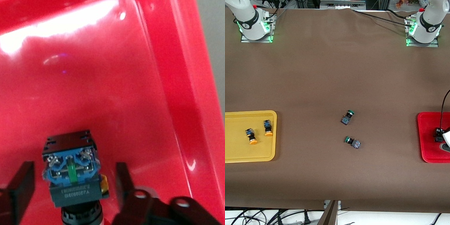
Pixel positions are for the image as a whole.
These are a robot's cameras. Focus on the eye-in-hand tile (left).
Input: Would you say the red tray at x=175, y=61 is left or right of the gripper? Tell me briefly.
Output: In this image, the red tray at x=175, y=61 sits on the gripper's right.
